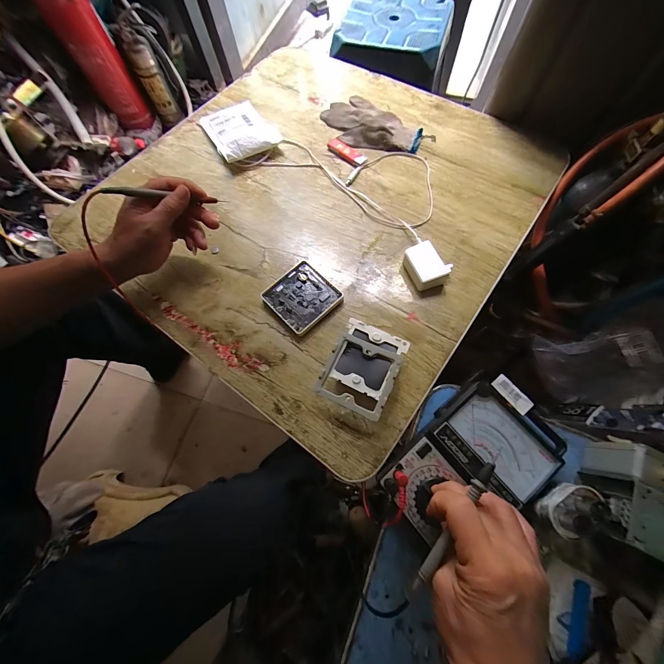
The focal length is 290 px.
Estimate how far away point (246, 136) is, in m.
0.522
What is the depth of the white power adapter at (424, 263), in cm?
41.4
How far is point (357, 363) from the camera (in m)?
0.342
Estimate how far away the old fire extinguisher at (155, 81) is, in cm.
110.1
